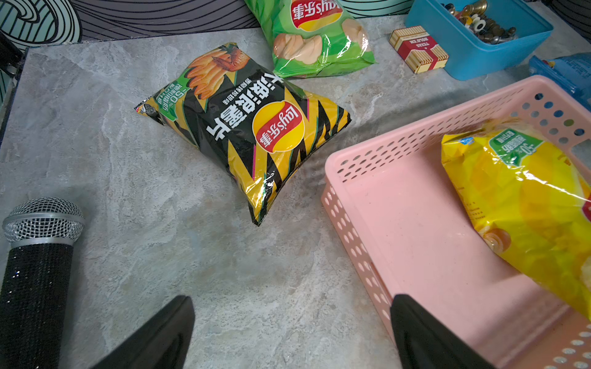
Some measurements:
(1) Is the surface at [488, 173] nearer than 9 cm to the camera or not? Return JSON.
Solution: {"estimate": false}
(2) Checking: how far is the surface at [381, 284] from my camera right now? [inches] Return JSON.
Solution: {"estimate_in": 6}
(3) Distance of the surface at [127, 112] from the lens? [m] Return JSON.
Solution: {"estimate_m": 0.29}
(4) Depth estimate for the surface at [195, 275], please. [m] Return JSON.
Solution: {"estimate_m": 0.22}
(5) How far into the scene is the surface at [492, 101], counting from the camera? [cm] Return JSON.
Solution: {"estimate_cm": 26}
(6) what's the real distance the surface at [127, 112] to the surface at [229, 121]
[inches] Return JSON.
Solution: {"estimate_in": 7}
